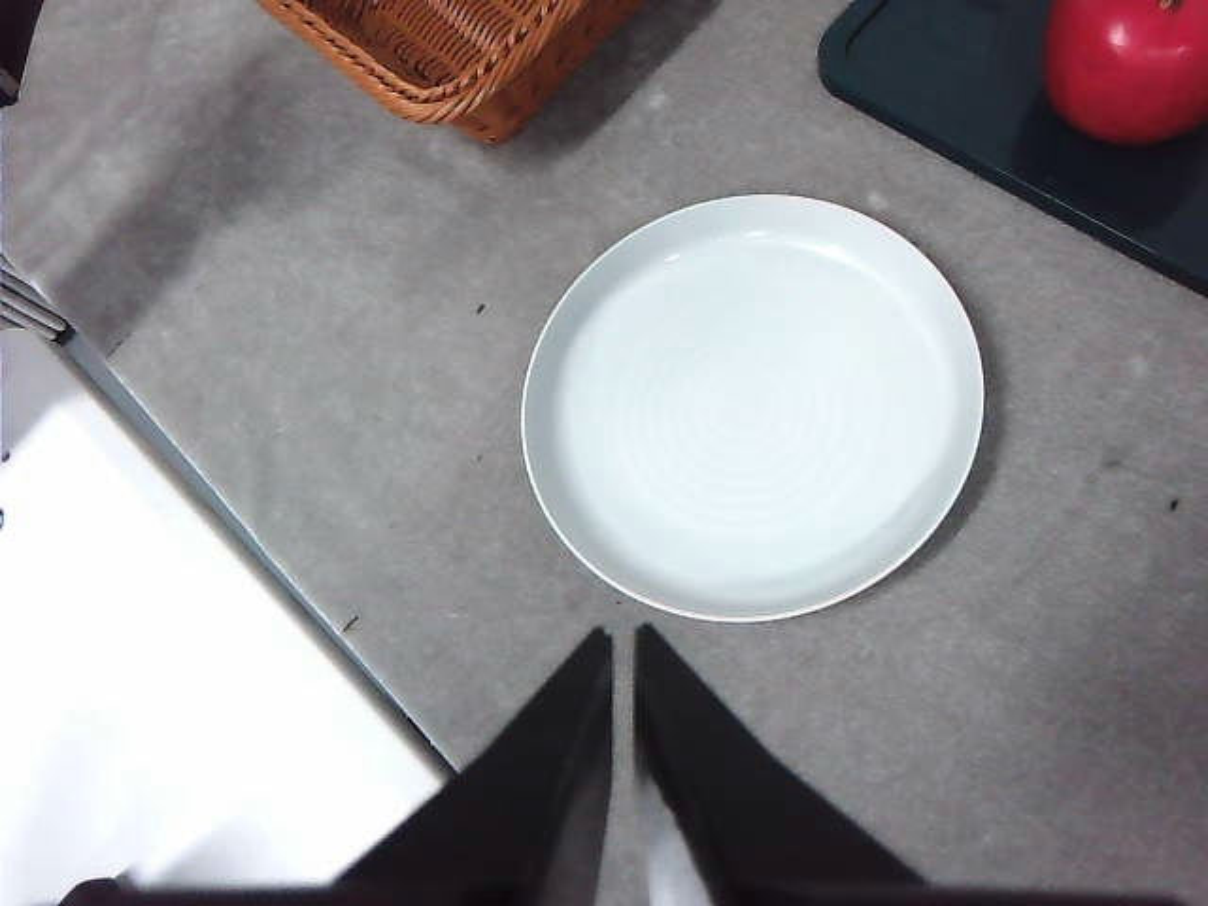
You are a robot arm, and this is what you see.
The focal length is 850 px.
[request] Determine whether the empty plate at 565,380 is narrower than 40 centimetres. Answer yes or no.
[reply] yes
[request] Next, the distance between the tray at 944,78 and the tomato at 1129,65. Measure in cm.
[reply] 9.4 centimetres
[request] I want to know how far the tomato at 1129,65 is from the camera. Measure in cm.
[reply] 30.4 centimetres
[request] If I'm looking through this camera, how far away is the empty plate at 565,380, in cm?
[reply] 38.1 centimetres
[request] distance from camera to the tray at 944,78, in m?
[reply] 0.385 metres
